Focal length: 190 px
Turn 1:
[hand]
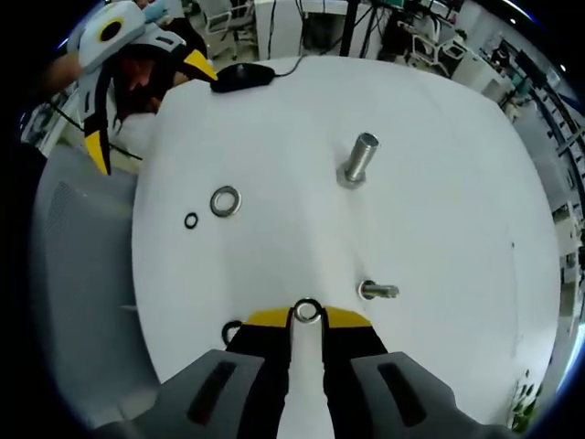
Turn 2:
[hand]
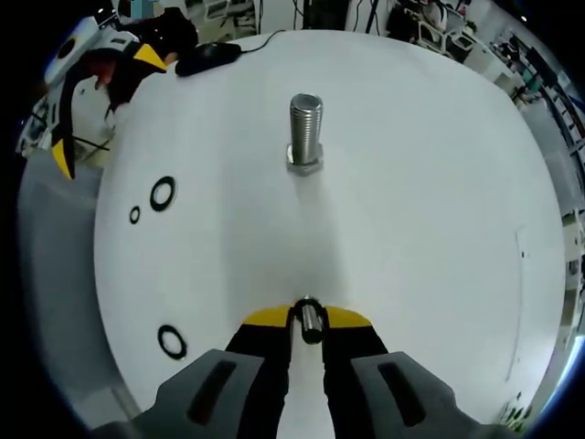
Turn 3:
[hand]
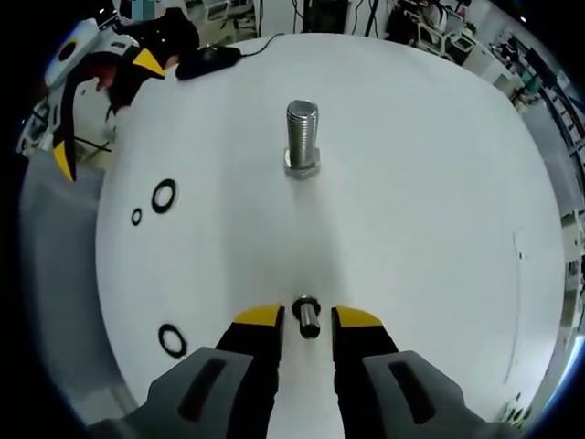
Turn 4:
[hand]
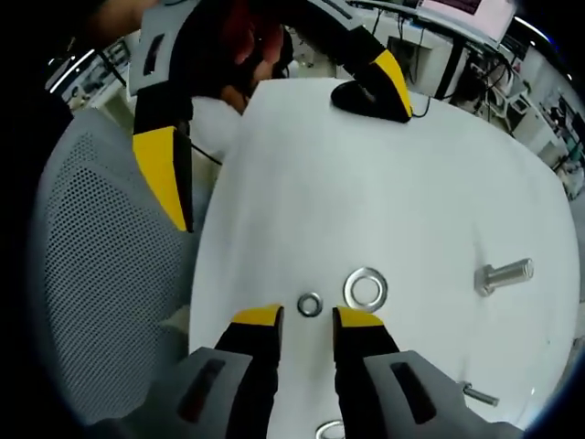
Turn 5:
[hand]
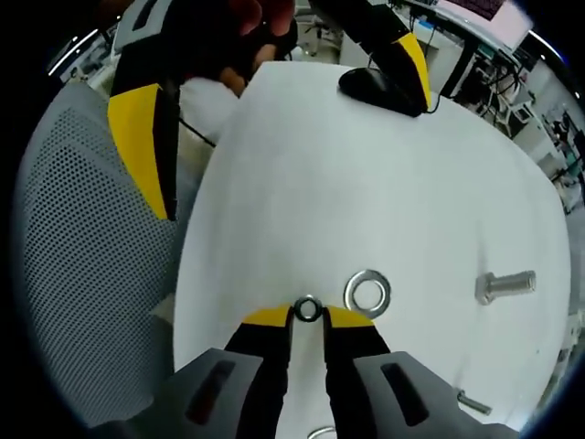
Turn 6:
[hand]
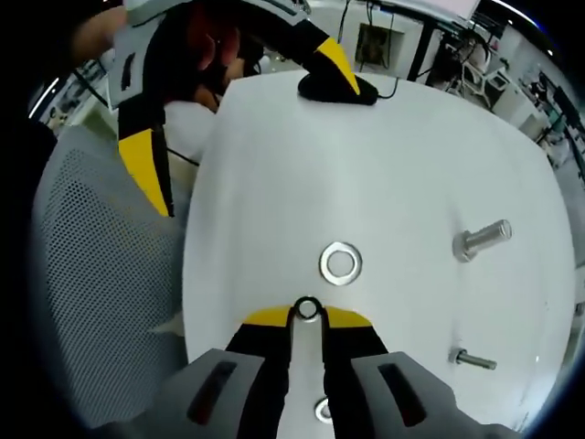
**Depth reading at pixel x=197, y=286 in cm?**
Roughly 15.4 centimeters.

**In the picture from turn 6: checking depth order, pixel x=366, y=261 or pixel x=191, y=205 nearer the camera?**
Pixel x=366, y=261.

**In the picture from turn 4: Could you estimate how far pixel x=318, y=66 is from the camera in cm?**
Roughly 164.3 centimeters.

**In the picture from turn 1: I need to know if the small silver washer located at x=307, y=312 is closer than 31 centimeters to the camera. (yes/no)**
Yes.

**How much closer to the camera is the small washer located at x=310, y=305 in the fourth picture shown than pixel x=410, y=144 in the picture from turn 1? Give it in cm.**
9.1 centimeters.

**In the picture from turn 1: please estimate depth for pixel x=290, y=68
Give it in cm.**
Roughly 27.7 centimeters.

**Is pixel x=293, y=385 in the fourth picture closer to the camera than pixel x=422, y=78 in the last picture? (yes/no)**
Yes.

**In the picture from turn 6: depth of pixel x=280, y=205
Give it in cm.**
Roughly 17.5 centimeters.

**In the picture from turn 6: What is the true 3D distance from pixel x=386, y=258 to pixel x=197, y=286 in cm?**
Roughly 17.3 centimeters.

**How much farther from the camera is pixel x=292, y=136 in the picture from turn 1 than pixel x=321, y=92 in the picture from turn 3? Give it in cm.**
3.5 centimeters.

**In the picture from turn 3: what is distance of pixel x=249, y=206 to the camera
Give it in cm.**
Roughly 15.4 centimeters.

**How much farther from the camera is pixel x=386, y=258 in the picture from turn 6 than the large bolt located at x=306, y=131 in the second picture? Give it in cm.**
4.5 centimeters.

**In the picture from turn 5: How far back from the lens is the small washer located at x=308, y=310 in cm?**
Roughly 12.3 centimeters.

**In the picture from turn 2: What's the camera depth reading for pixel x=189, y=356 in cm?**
Roughly 11.9 centimeters.

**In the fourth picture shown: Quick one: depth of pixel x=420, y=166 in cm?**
Roughly 17.9 centimeters.

